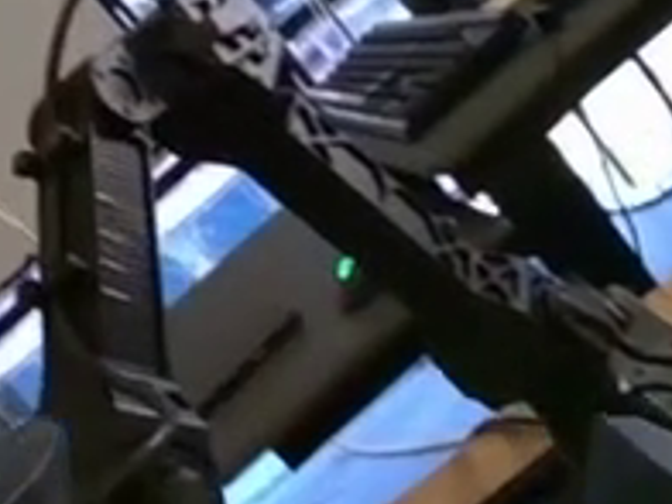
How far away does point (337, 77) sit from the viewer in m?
1.370

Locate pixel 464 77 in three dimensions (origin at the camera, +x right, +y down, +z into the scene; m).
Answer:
(0.117, -0.162, 1.053)

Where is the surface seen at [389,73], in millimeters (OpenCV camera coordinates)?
(53, -189, 1196)

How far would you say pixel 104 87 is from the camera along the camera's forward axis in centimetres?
46.8

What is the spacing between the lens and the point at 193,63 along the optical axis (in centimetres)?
50.7

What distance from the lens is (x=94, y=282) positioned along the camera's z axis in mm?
417

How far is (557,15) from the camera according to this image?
41.30 inches

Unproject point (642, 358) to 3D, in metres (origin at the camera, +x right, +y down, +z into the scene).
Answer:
(0.188, 0.066, 0.703)

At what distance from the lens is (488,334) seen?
64.3 centimetres

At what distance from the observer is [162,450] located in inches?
14.95

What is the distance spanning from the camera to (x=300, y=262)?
1276 mm

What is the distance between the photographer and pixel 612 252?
1055 mm
